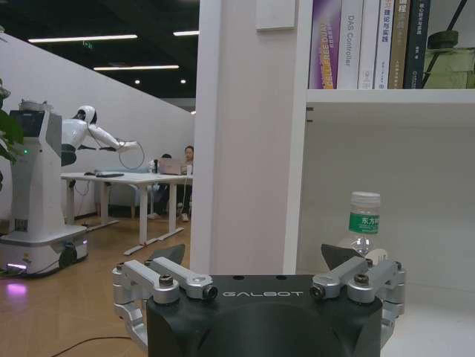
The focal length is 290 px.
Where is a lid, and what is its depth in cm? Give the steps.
Pixel: (360, 198)
Endpoints: (351, 197), (380, 200)
Size in the image = sqrt((380 - 351)^2 + (200 - 197)^2) = 29 px
True size: about 4.0 cm
Distance from the camera = focal length * true size / size in the image = 290 * 4.0 / 29 = 40.0 cm
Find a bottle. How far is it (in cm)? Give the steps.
Pixel: (364, 227)
Endpoints: (349, 219), (377, 226)
Size in the image = sqrt((377 - 349)^2 + (226 - 219)^2) = 29 px
True size: about 3.9 cm
Distance from the camera = focal length * true size / size in the image = 290 * 3.9 / 29 = 39.0 cm
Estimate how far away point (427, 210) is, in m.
0.594
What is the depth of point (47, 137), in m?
2.208
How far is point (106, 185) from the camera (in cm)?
369.7
